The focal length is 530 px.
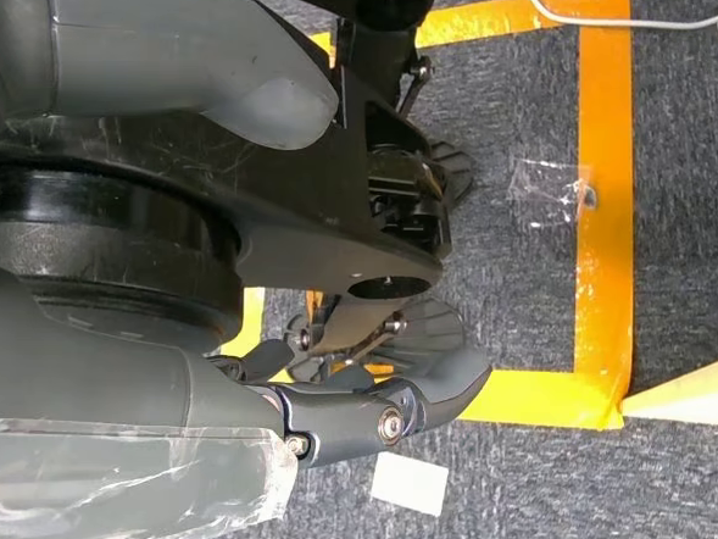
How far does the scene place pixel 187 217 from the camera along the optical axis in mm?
184

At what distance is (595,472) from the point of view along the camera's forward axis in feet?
2.114

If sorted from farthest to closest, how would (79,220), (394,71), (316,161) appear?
(394,71) > (316,161) > (79,220)

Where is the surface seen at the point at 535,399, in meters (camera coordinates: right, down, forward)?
(0.231, 0.170, 0.688)

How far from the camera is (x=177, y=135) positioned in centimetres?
17.9

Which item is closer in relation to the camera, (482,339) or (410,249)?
(410,249)

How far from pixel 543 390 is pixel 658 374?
0.452ft

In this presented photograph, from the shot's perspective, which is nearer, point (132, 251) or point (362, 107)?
point (132, 251)

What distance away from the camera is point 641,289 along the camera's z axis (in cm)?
68.7

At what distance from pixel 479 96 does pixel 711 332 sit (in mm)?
467

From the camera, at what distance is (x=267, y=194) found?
206 millimetres

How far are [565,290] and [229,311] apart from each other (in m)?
0.613

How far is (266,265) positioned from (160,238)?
0.089 m

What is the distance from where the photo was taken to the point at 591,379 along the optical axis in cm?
67.3

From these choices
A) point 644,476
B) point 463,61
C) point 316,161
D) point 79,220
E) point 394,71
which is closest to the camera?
point 79,220

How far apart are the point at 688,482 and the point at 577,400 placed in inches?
5.73

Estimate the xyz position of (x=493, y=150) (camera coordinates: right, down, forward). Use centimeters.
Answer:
(20.3, -18.0, 80.7)

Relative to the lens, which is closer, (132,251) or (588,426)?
(132,251)

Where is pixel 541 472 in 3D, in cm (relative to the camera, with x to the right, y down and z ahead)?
(23.1, 25.7, 66.3)

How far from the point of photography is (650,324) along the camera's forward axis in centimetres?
67.1

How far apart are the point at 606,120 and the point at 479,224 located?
0.768ft

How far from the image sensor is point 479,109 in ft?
2.745

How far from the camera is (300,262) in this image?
26.3 centimetres
